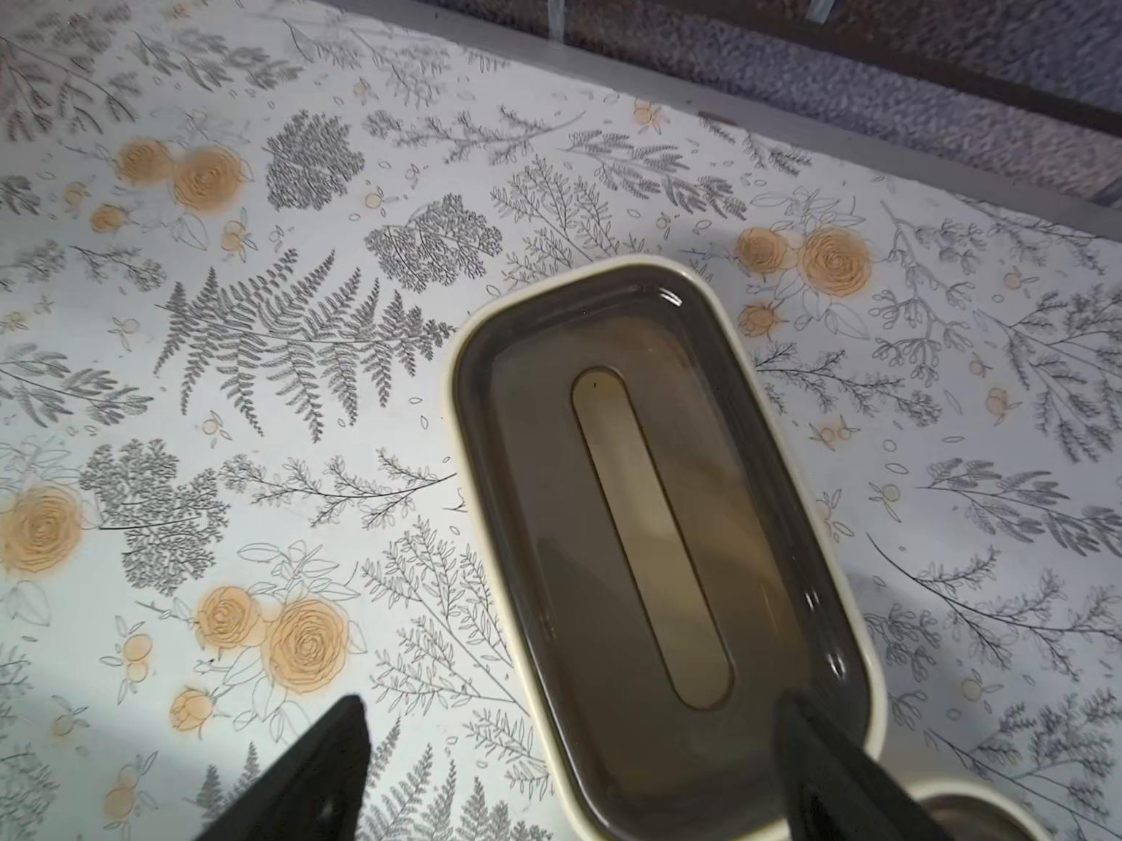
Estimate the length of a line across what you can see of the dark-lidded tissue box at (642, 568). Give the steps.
Real size ≈ 11.3 cm
Edges: (504, 625), (804, 504)
Size in pixels = √((804 - 504)² + (625 - 504)²) = 323 px
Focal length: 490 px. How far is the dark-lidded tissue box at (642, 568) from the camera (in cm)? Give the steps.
Depth = focal length × real size / size in pixels = 490 × 11.3 / 323 = 17.1 cm
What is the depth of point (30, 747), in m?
0.223
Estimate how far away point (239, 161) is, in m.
0.286
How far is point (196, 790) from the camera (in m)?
0.219
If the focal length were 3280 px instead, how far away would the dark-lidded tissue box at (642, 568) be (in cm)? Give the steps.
Depth = focal length × real size / size in pixels = 3280 × 11.3 / 323 = 114.7 cm
